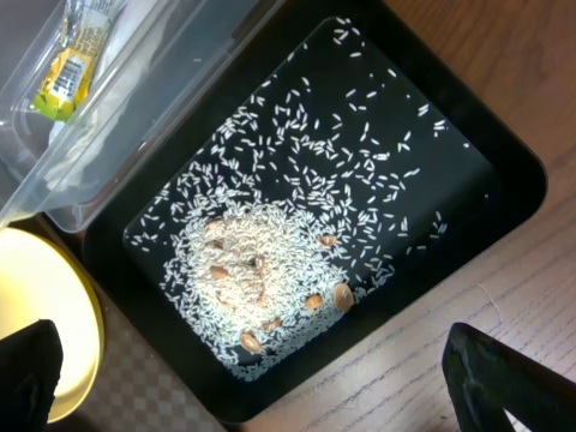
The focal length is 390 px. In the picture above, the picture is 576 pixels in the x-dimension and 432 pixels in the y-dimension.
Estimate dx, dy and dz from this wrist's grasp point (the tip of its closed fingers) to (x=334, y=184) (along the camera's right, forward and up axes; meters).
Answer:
(0.042, 0.187, 0.057)

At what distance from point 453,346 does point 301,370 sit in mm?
216

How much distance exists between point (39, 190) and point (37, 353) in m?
0.190

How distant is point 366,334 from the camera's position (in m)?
0.273

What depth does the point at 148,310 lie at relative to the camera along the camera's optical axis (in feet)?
1.033

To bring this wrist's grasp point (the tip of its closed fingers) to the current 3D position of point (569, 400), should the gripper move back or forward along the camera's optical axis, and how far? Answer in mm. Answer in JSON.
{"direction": "back", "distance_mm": 29}

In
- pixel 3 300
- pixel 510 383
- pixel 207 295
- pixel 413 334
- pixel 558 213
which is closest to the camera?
pixel 510 383

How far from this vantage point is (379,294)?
0.930 feet

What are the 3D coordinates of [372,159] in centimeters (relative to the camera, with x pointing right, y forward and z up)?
(5.7, 27.5, 3.9)

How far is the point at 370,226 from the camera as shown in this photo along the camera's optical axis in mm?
281

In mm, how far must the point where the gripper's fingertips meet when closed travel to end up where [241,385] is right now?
246

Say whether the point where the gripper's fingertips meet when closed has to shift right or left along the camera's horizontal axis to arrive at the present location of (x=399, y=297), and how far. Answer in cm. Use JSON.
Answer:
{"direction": "right", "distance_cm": 8.5}

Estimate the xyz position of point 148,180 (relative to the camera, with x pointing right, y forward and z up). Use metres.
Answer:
(-0.113, 0.305, 0.029)

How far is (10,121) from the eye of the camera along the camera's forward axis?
293mm

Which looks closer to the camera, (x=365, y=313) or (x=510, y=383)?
(x=510, y=383)

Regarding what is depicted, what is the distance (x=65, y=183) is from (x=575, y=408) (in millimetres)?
310

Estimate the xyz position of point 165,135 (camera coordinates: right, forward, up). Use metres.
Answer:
(-0.096, 0.295, 0.063)

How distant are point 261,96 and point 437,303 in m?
0.192

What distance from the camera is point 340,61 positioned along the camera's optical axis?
27.0 centimetres

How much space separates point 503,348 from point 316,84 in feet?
0.746

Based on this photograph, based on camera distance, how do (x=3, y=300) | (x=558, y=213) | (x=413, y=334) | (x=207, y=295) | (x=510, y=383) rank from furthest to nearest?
(x=3, y=300), (x=207, y=295), (x=413, y=334), (x=558, y=213), (x=510, y=383)

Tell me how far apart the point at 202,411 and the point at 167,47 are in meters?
0.286

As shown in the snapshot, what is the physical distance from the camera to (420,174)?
27.1 centimetres

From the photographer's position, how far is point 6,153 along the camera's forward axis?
289 millimetres

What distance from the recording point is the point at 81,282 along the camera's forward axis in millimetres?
311

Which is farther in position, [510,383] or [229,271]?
[229,271]
